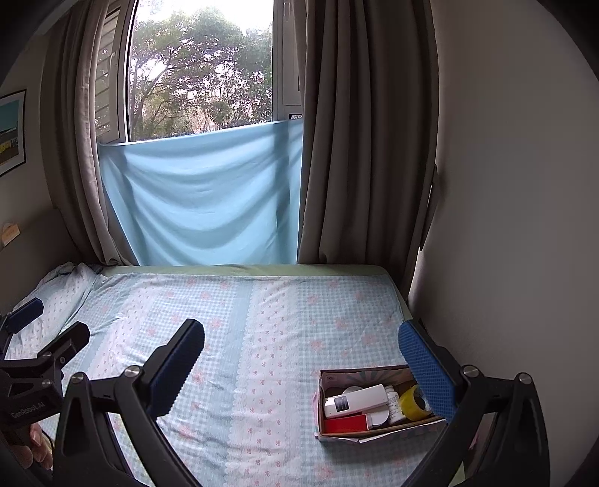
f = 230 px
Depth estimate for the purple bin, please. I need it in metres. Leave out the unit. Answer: purple bin not found
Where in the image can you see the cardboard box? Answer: (359, 435)
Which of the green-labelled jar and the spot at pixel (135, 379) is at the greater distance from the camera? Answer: can't see any green-labelled jar
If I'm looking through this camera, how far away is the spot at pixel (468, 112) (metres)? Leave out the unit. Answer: 0.505
